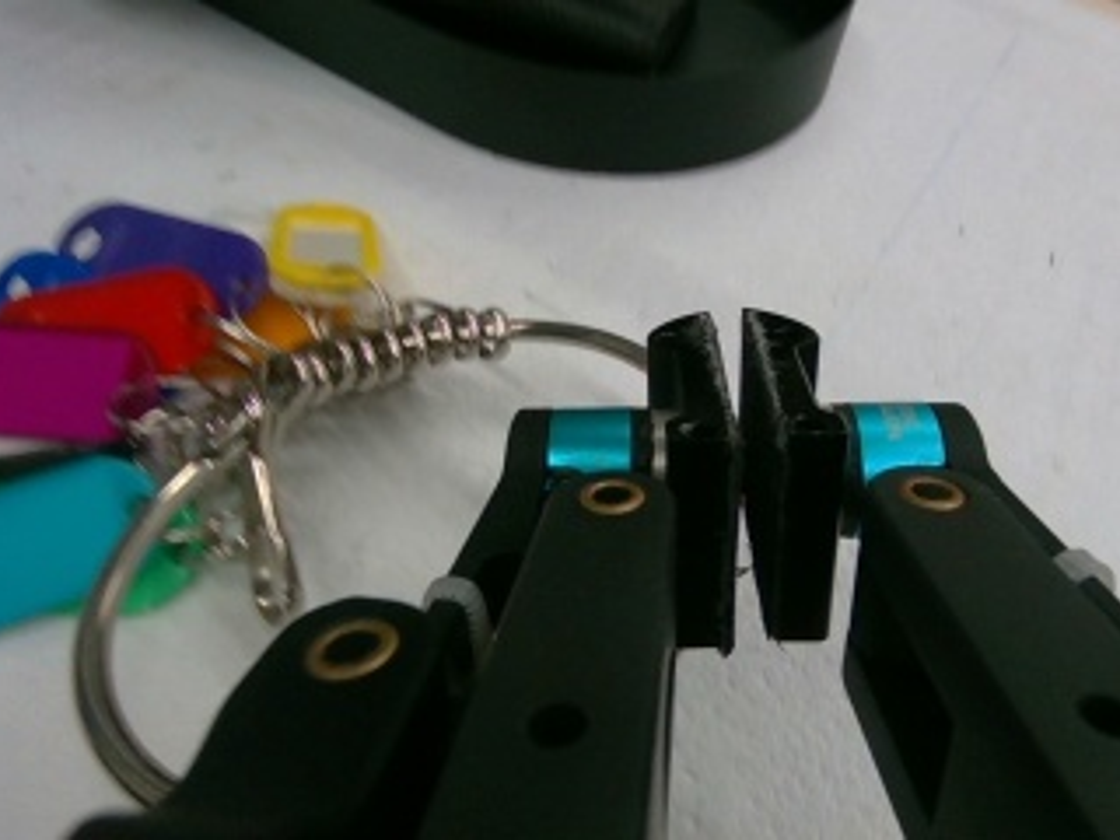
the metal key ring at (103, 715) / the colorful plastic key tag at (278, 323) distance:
72 mm.
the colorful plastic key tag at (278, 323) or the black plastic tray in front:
The colorful plastic key tag.
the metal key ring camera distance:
115 mm.
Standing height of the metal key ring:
26 mm.
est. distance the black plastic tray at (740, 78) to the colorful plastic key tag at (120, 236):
142 mm.
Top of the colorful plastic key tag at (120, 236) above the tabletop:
18 mm.
